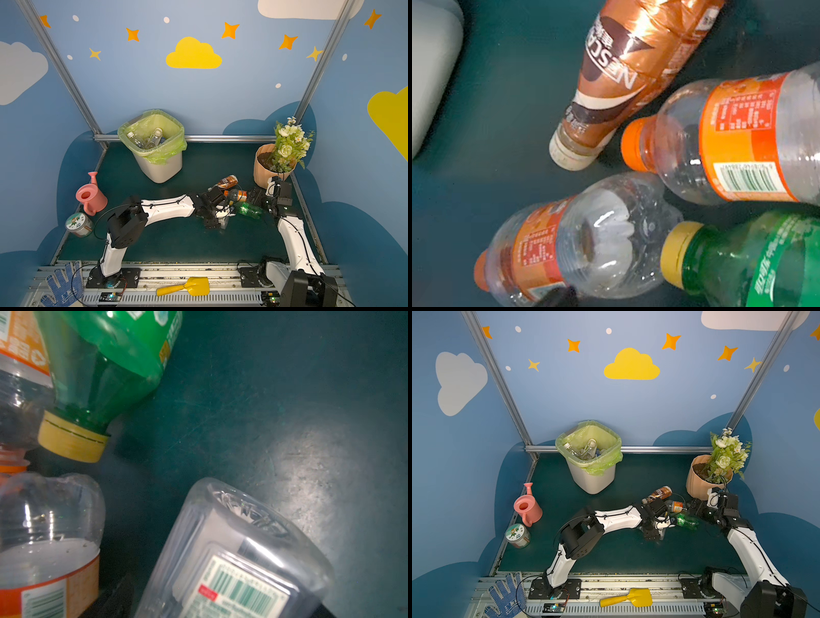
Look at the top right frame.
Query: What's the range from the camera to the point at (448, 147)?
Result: It's roughly 19.8 in from the lens.
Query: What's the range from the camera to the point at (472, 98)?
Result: It's roughly 18.8 in from the lens.
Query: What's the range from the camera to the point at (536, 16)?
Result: It's roughly 16.2 in from the lens.
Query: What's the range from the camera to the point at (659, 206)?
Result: It's roughly 9.8 in from the lens.
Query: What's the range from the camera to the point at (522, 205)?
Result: It's roughly 15.7 in from the lens.
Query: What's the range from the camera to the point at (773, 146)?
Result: It's roughly 6.4 in from the lens.
